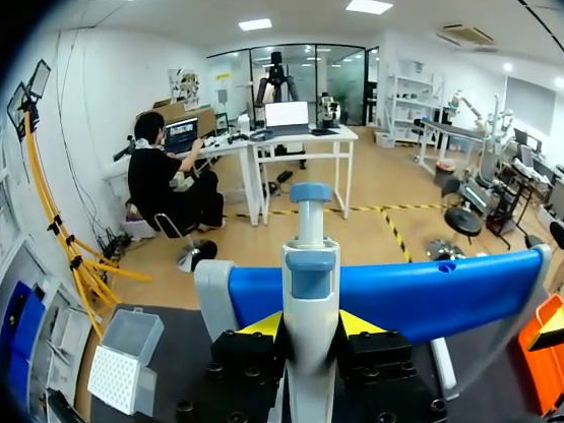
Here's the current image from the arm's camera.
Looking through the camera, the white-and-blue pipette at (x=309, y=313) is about 0.08 metres away.
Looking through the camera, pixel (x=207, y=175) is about 1.52 metres away.
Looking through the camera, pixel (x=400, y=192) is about 2.18 metres away.
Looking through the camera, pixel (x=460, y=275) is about 0.10 metres away.
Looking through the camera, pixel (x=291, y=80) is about 2.48 metres away.
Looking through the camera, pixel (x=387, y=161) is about 2.98 metres away.
